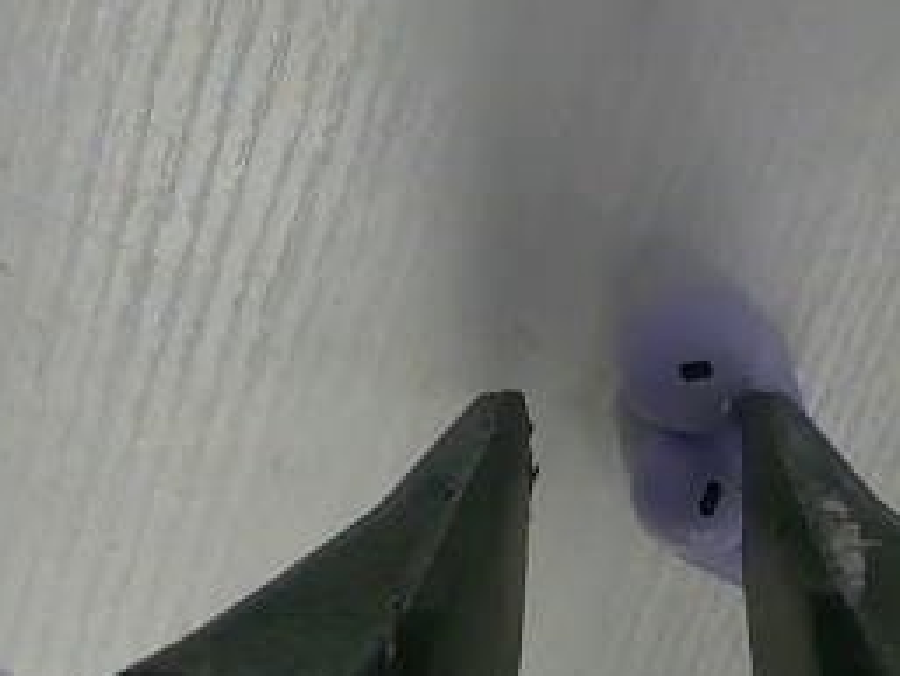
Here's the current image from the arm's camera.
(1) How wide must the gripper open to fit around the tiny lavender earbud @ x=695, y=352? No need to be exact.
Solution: 2 cm.
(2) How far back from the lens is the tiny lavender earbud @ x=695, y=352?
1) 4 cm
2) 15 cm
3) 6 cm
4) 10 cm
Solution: 2) 15 cm
